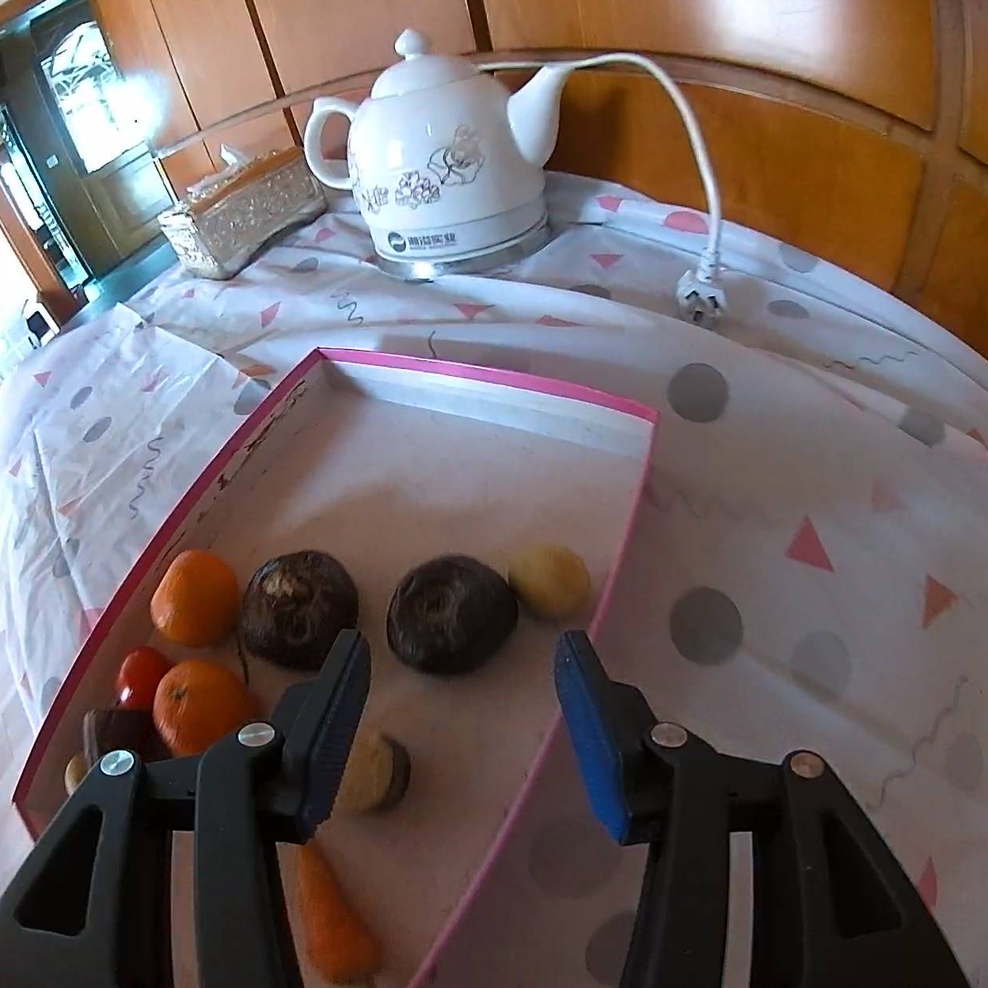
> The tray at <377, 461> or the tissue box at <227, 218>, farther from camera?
the tissue box
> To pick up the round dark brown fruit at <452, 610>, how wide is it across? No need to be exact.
0.04 m
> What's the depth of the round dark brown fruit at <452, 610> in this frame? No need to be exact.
0.16 m
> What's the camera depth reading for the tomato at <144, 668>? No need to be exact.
0.16 m
